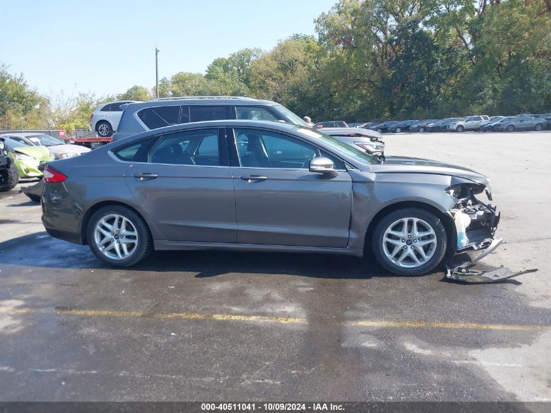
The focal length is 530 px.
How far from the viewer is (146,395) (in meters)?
3.40

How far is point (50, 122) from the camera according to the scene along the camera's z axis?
55.5 meters

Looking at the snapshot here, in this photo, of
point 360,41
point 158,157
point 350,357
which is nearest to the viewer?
point 350,357

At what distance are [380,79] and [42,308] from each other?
208 ft

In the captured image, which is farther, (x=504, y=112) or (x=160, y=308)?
(x=504, y=112)

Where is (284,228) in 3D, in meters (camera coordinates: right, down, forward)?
(0.09, 0.24, 5.64)

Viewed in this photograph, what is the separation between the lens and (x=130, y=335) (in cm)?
430

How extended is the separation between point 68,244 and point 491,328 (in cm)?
547

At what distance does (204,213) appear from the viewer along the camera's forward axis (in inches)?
228

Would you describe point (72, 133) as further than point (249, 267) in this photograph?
Yes

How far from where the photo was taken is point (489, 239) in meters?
5.85

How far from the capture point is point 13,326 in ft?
14.8

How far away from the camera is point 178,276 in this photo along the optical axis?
227 inches

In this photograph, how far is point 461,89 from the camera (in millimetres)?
60548

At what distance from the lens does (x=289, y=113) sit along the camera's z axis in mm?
9547

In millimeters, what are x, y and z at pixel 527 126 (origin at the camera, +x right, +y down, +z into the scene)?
(22064, -7022, 46298)

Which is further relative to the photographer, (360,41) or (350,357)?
(360,41)

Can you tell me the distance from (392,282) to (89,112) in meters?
59.1

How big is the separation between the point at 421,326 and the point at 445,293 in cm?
90

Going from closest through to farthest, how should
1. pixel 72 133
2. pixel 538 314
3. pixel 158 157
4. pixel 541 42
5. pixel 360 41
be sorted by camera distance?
pixel 538 314
pixel 158 157
pixel 72 133
pixel 541 42
pixel 360 41

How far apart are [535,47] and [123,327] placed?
57.1 m

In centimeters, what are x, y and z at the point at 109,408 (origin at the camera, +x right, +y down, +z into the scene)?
(-103, 125, 328)

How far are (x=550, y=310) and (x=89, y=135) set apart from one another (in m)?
16.5
